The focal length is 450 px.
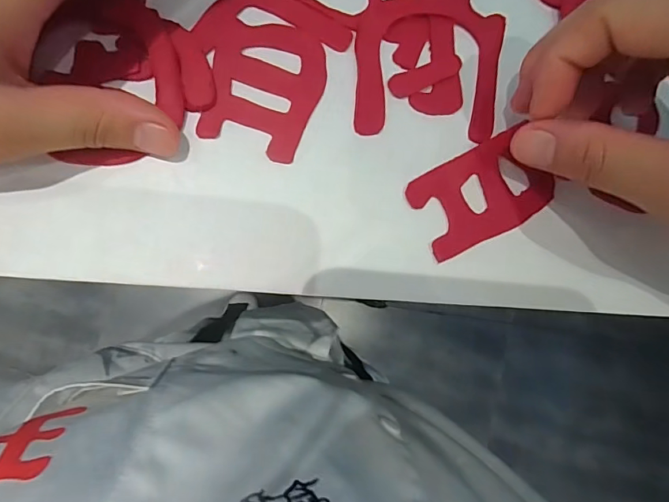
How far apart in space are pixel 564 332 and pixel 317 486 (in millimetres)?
1591

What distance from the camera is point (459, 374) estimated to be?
4.777 ft

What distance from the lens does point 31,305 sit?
123.0cm

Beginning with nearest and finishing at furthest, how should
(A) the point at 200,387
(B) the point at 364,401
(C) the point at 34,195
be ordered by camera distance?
(C) the point at 34,195 < (A) the point at 200,387 < (B) the point at 364,401

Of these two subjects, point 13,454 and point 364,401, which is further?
point 364,401

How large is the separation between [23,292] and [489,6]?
1408 millimetres

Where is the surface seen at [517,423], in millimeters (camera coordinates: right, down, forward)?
(532, 499, 1390)

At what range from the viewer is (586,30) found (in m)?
0.14

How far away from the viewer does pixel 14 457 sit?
0.17 meters

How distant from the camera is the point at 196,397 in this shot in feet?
0.74

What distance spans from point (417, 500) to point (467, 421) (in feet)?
4.38

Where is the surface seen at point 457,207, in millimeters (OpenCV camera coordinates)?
(49, -18, 183)

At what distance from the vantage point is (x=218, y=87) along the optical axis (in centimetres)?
17.0

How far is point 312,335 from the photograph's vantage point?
493 mm

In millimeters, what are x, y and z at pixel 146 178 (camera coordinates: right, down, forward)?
(-72, -28, 167)

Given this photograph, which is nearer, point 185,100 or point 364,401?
point 185,100

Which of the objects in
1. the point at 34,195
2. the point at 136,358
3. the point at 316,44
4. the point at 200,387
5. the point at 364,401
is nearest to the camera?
the point at 34,195

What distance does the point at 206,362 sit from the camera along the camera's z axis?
0.28 metres

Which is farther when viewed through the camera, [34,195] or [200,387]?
[200,387]

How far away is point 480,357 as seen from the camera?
4.721ft

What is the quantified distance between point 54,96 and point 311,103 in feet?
0.30

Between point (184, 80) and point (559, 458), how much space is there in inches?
61.53

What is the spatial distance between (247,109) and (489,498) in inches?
9.40
